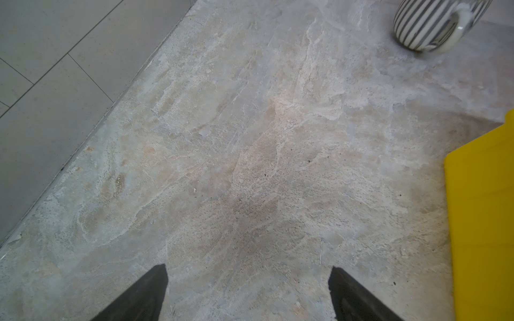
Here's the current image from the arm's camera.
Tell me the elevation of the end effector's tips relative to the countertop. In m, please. 0.102 meters.
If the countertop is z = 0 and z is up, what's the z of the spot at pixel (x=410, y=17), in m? 0.043 meters.
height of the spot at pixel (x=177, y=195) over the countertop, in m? 0.000 meters.
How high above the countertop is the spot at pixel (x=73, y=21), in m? 0.070 meters.
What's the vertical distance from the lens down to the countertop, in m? 0.208 meters.
